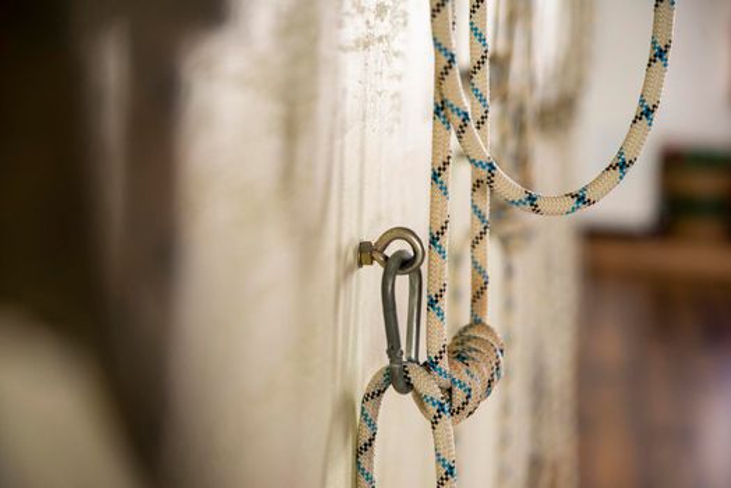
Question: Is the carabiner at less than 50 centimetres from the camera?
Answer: Nope.

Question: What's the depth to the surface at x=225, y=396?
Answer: 67.2 centimetres.

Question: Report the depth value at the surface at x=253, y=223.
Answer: 68.4 centimetres.

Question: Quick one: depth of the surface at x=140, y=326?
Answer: 61.2 centimetres.

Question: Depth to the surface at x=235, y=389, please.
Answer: 68.1 centimetres.

